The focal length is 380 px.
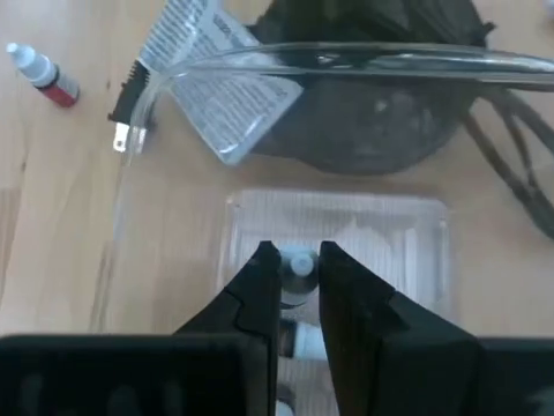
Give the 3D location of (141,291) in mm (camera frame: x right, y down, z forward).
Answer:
(-78, 48, 210)

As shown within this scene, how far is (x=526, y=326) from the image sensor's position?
194mm

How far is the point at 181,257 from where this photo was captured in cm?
21.3

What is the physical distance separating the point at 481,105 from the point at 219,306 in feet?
0.689

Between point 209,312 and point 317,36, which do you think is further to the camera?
point 317,36

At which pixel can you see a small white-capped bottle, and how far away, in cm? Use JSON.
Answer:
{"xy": [297, 268], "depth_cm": 10.2}

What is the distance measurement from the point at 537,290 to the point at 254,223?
152 mm

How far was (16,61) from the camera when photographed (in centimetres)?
20.0

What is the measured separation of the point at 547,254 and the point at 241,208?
16.5 centimetres

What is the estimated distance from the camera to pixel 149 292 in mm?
210

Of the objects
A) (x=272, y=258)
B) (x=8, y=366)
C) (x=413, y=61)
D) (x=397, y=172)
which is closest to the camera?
(x=8, y=366)

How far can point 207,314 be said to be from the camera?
0.217ft

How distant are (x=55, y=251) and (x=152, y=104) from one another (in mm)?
108

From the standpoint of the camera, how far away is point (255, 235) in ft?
0.700

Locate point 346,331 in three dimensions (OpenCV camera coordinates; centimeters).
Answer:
(1.4, 2.4, 7.3)

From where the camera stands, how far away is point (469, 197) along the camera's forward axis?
21.1cm

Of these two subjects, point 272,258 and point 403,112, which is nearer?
point 272,258

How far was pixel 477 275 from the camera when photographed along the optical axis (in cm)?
20.1
